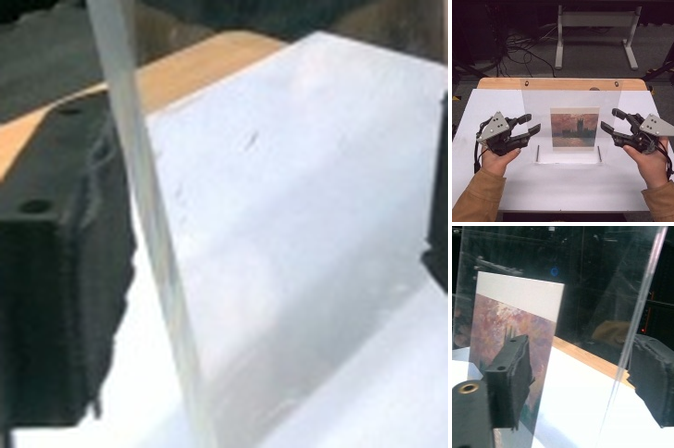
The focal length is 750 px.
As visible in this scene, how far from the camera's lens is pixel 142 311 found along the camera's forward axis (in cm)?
36.2

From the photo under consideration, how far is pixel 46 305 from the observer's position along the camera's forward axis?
8.1cm

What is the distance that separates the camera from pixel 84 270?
3.27 inches

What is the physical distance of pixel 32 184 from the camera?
8.7 centimetres

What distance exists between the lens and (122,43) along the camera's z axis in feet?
0.281

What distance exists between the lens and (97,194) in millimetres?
88

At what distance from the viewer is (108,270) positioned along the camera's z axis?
93 mm
